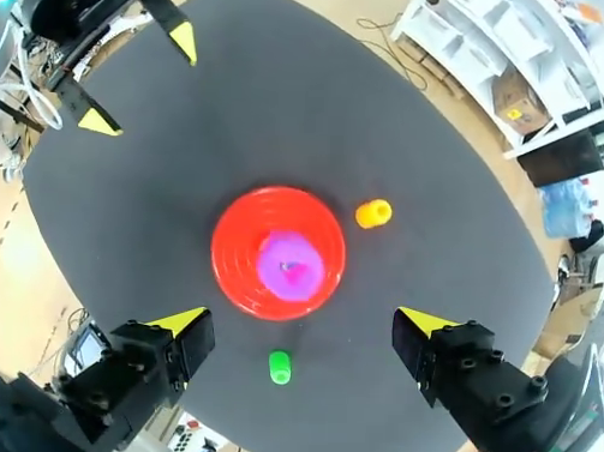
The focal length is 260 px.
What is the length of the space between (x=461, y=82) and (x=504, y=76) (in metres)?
0.346

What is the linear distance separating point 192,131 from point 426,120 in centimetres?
38.2

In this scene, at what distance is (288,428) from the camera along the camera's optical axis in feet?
0.998

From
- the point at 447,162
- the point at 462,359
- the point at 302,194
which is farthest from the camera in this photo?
the point at 447,162

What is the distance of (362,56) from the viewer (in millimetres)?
373

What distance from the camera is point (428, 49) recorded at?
108.2 centimetres

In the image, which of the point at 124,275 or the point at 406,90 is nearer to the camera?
the point at 124,275

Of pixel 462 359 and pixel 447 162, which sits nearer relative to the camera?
pixel 462 359

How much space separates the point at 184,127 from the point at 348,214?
272 mm

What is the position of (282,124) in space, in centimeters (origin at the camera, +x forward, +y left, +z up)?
(34.5, 2.9, 14.7)

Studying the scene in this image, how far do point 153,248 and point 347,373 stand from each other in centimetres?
32.9

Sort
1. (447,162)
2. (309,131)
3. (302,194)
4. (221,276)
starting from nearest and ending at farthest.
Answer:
(221,276), (302,194), (309,131), (447,162)

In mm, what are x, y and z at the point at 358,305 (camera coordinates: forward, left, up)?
(336, -78, -111)

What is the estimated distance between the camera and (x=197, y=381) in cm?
29.7

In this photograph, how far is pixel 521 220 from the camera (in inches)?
15.43

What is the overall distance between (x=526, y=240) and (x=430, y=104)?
1.178 feet

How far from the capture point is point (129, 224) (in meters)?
0.305

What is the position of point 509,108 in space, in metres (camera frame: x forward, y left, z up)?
(0.951, -1.159, 0.665)

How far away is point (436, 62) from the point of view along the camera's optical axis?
3.801 feet

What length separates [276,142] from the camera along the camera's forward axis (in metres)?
0.342

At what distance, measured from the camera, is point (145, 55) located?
12.81 inches

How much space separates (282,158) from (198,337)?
0.285 metres

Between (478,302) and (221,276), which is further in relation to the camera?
(478,302)
